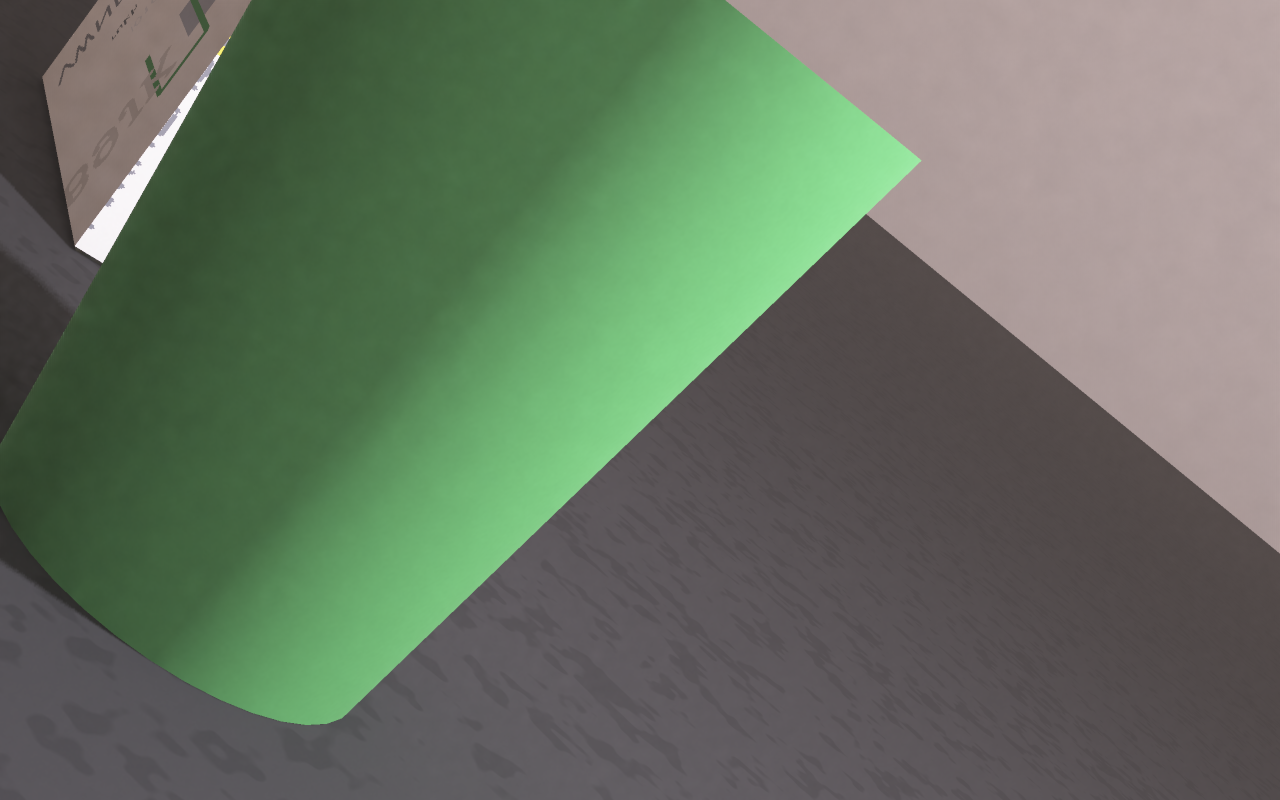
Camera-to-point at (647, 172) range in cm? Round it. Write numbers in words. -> Twenty-three centimetres.
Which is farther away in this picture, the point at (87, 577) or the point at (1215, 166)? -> The point at (1215, 166).
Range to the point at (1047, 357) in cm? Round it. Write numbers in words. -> Two hundred ninety-three centimetres.
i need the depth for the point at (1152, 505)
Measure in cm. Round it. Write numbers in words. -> One hundred eighty-two centimetres.
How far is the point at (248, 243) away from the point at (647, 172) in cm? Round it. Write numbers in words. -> Five centimetres.
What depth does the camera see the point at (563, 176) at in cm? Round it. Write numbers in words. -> Twenty-three centimetres.
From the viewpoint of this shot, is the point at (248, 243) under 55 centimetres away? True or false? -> True.
